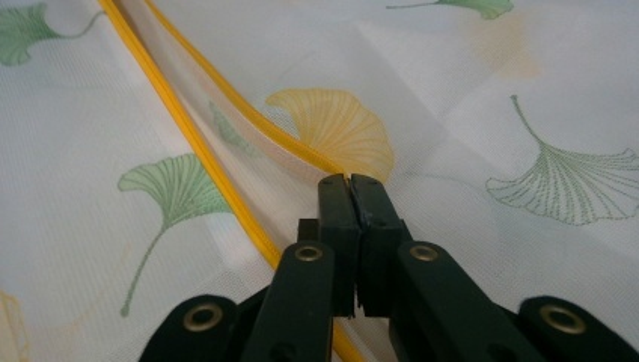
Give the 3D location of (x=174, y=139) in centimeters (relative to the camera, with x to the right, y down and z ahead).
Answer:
(-6.0, -1.7, 13.5)

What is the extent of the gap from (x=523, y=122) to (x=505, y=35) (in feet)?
0.172

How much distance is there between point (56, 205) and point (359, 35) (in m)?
0.150

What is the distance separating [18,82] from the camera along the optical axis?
0.155 metres

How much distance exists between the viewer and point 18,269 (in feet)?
0.381

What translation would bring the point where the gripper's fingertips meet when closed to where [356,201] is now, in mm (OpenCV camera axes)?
(1, -1, -25)

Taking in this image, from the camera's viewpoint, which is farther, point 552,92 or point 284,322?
point 552,92

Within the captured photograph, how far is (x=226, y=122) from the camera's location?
13.7 centimetres

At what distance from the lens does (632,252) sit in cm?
10.8

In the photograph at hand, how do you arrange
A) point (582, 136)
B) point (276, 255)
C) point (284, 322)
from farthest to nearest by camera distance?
point (582, 136) → point (276, 255) → point (284, 322)

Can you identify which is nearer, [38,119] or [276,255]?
[276,255]

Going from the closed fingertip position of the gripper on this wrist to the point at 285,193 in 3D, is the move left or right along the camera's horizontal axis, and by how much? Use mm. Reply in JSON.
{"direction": "left", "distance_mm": 21}

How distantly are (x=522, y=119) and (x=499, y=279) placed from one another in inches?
2.69

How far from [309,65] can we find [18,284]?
14.0 centimetres

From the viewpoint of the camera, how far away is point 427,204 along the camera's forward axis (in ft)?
0.383

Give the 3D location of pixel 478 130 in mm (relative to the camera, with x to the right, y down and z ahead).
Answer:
(64, -20, 131)

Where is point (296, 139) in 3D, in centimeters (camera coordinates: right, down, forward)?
(-0.9, -1.6, 12.5)

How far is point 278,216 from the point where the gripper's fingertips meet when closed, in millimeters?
25

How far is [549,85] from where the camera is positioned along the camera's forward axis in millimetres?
142

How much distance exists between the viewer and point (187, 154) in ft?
0.429

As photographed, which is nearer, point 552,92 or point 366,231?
point 366,231

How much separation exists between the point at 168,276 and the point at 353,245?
7.0cm

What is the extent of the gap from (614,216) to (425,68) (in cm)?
9.0

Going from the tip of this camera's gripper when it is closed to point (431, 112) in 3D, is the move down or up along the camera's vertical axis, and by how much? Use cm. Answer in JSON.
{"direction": "up", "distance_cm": 3.5}

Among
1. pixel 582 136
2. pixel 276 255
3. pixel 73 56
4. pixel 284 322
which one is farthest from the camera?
pixel 73 56

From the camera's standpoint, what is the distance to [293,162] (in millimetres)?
128

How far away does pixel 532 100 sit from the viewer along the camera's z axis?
0.453 ft
